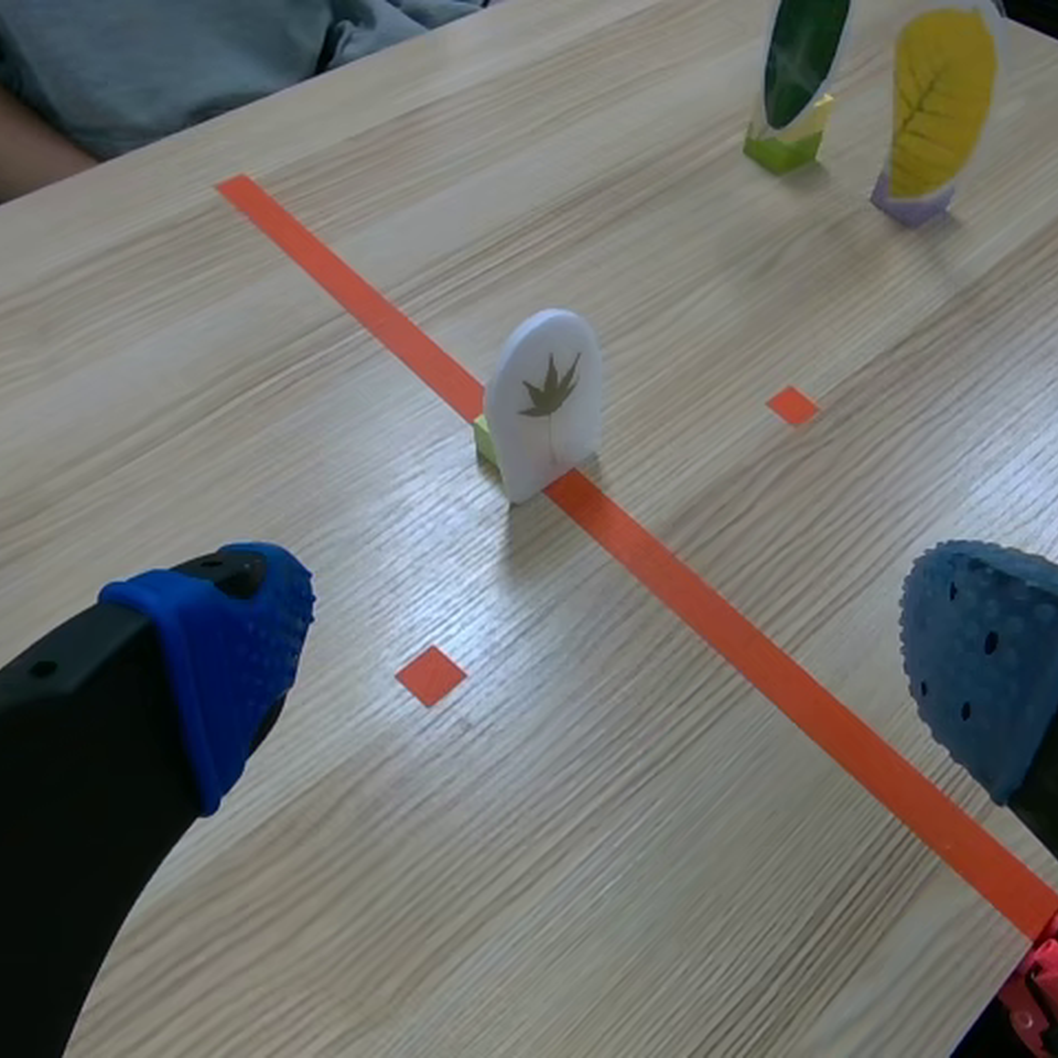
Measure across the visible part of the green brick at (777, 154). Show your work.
Physical size ≈ 3.9 cm
Endpoints: (750, 156), (816, 152)
Size in pixels = sqrt((816 - 750)^2 + (156 - 152)^2) = 66 px
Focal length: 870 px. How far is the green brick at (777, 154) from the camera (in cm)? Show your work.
Depth = focal length * physical size / size in pixels = 870 * 3.9 / 66 = 51.4 cm
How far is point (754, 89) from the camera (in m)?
0.55
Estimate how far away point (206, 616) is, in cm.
9.2
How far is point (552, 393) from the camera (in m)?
0.34
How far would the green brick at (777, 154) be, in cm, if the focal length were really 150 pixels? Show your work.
Depth = focal length * physical size / size in pixels = 150 * 3.9 / 66 = 8.9 cm
